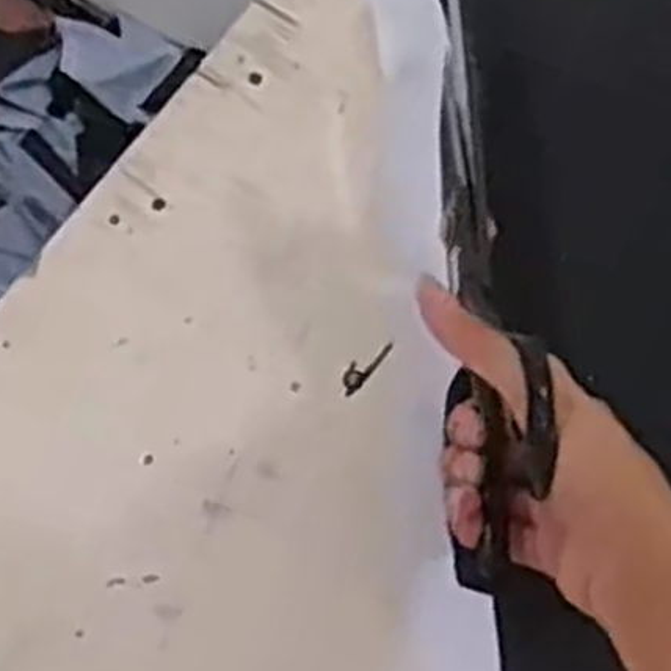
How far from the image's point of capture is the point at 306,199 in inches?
22.76

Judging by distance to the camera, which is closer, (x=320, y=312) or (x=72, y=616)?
(x=72, y=616)

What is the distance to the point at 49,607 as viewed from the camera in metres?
0.509

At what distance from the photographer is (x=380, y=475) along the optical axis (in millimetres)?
539

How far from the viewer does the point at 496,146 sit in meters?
0.588

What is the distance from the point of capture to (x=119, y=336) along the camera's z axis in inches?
21.47

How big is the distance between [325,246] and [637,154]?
153 millimetres

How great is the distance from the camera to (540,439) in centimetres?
44.5

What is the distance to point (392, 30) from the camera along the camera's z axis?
1.989 ft

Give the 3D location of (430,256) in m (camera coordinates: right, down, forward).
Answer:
(0.043, -0.036, 0.565)

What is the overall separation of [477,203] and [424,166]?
0.044 m

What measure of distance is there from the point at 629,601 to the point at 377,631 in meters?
0.132

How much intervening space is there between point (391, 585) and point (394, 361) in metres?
0.100

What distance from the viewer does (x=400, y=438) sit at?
544mm

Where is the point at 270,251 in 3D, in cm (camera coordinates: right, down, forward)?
(-3.0, -3.9, 56.9)

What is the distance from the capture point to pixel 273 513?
0.530 metres

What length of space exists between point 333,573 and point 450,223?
0.162 metres

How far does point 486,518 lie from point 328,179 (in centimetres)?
18.0

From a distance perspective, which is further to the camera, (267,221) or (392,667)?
(267,221)

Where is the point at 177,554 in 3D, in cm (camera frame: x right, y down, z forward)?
(-6.6, 9.2, 52.0)
